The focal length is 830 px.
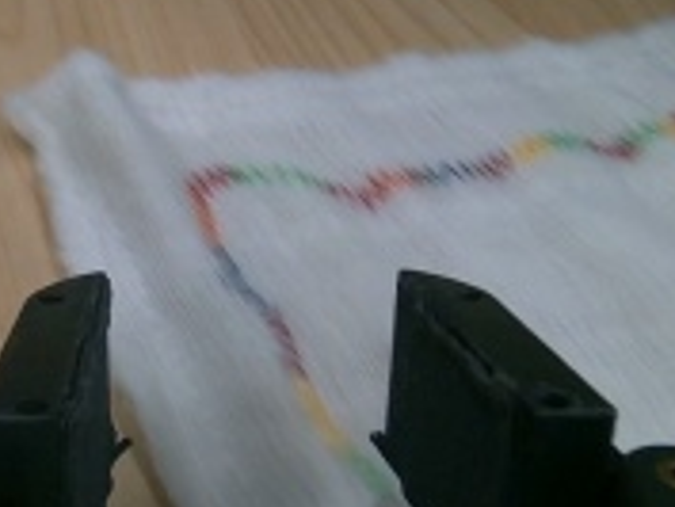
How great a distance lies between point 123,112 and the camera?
15.6cm

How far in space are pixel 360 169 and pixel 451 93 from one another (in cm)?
3.1

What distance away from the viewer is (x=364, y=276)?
150mm

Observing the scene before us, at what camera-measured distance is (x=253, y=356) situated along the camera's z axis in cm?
13.6

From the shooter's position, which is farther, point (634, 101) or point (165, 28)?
point (634, 101)

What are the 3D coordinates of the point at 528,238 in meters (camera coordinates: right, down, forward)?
(0.034, -0.003, 0.164)

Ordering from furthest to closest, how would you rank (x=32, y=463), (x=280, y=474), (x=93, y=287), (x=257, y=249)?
1. (x=257, y=249)
2. (x=280, y=474)
3. (x=93, y=287)
4. (x=32, y=463)

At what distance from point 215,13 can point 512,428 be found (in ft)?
0.429

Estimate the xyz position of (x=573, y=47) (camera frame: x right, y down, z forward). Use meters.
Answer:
(0.051, -0.046, 0.199)

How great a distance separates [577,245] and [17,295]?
0.103m

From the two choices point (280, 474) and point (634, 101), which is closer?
point (280, 474)

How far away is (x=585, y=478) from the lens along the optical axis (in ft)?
0.242

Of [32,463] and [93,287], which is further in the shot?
[93,287]

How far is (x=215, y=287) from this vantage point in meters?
0.141

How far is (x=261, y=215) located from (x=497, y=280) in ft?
0.145

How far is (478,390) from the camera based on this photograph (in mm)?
79

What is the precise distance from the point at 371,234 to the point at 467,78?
4.9cm

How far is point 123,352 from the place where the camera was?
0.130m

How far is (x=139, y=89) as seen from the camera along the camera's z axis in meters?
0.161

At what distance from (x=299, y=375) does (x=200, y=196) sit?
0.126ft

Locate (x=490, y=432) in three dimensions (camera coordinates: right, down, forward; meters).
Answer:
(0.013, 0.016, 0.077)

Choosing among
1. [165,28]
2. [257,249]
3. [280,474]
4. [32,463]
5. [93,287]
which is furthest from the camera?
[165,28]

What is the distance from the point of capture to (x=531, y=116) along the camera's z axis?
0.600ft
